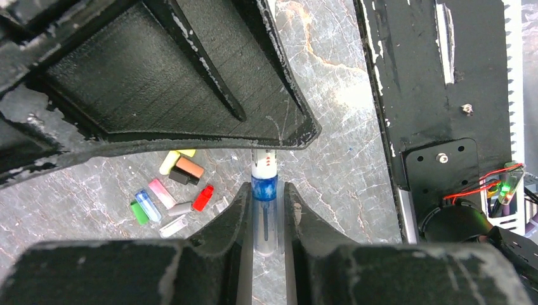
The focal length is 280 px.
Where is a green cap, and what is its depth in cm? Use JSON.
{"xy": [139, 212], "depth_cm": 34.5}
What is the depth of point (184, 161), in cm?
31.4
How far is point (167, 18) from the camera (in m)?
0.069
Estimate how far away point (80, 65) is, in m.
0.065
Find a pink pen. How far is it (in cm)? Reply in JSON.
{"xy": [155, 185], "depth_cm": 33.1}
